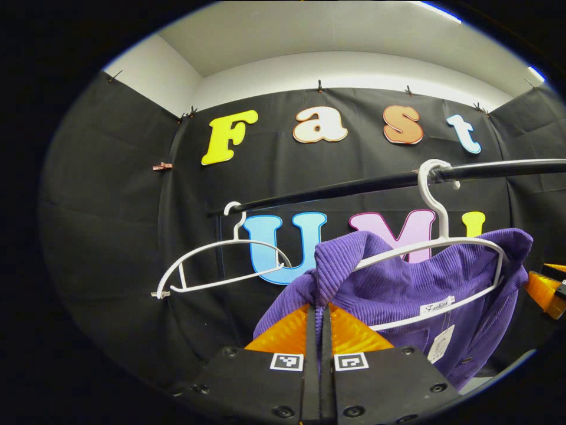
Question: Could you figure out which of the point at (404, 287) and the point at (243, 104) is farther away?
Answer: point at (243, 104)

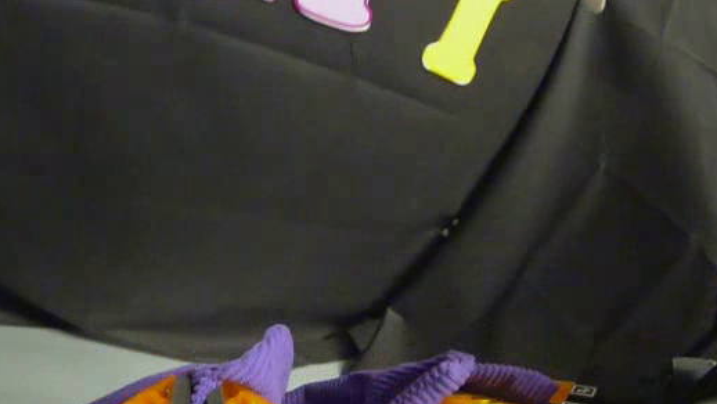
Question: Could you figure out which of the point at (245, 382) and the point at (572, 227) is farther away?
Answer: point at (572, 227)

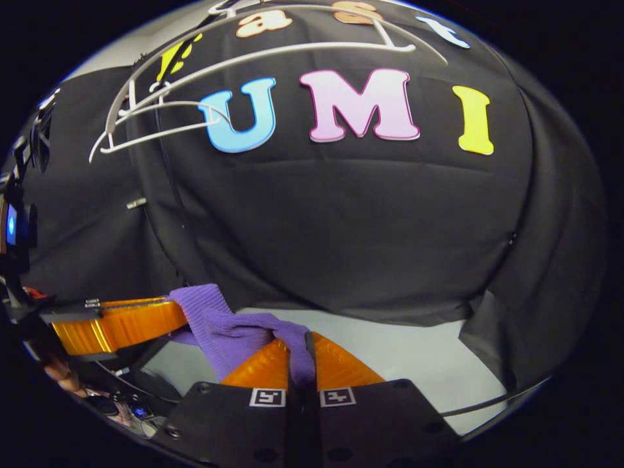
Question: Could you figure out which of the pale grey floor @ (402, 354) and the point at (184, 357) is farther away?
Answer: point at (184, 357)

